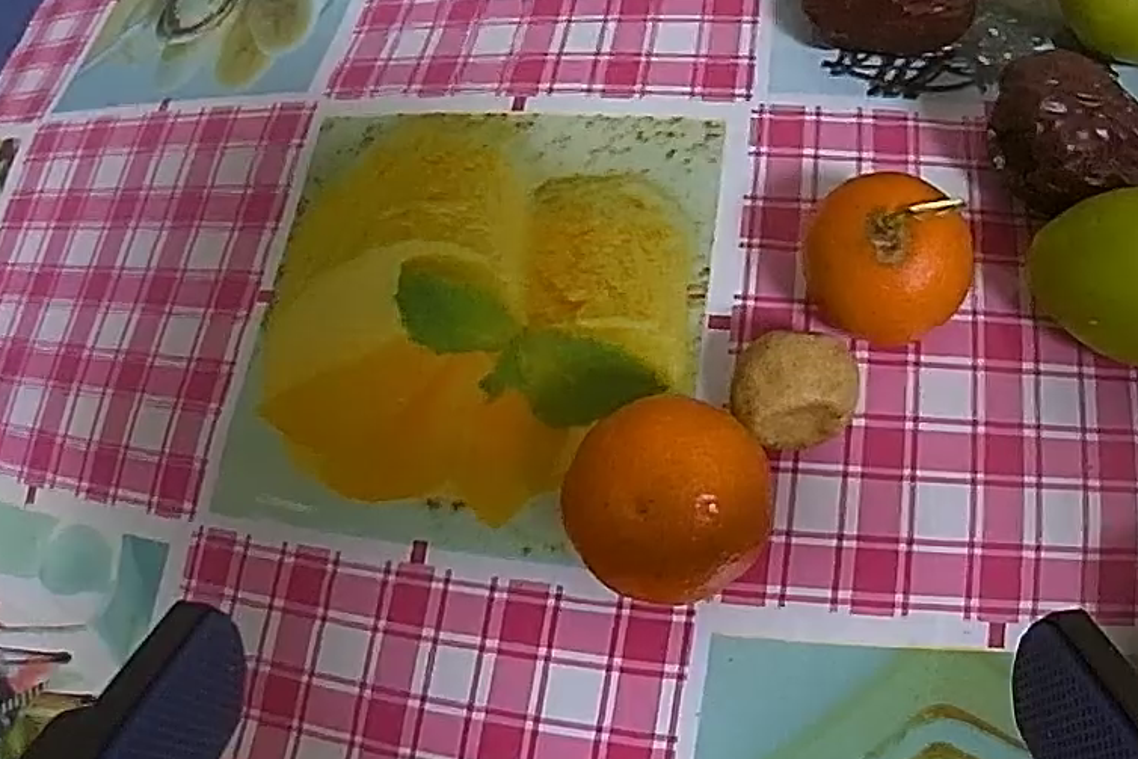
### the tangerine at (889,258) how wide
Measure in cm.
3.6 cm

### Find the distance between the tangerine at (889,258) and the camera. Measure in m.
0.176 m

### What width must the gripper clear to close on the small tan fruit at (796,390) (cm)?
2.6 cm

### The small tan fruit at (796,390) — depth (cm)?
17.7 cm

